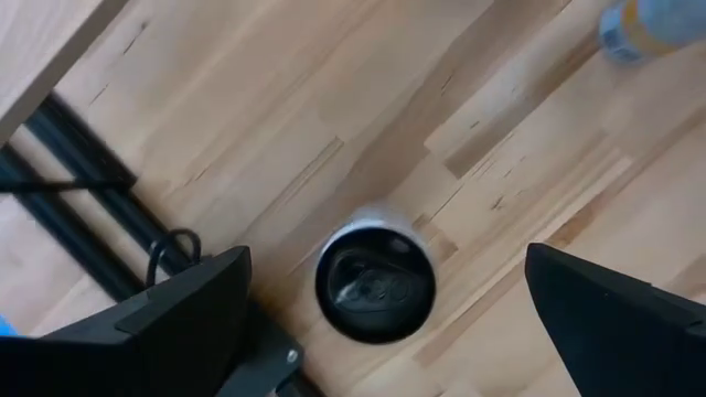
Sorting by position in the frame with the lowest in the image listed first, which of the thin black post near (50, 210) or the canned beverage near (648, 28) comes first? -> the thin black post
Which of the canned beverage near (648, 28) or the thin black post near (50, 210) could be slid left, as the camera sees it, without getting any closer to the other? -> the thin black post
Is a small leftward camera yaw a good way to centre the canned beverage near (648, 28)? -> no
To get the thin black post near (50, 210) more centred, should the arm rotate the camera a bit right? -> no
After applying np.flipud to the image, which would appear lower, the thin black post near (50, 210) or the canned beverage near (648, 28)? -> the canned beverage
